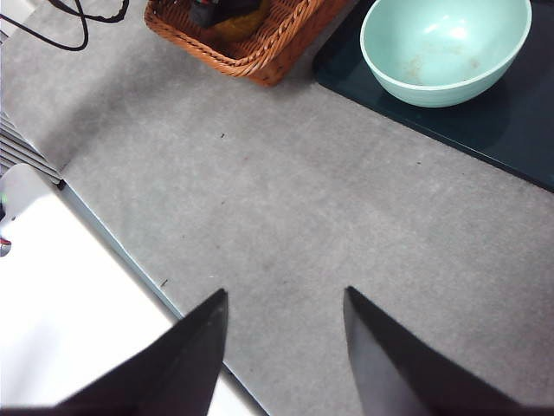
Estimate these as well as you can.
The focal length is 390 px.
**Question:** Would the right arm have the shorter reach to the bowl at pixel [435, 52], if arms stood at the photo's left and right edges?
**Answer:** yes

**Question:** Where should a robot be, right or left of the dark tray at pixel [505, 126], to push it away from the side edge of the picture it's nearest?
**Answer:** right

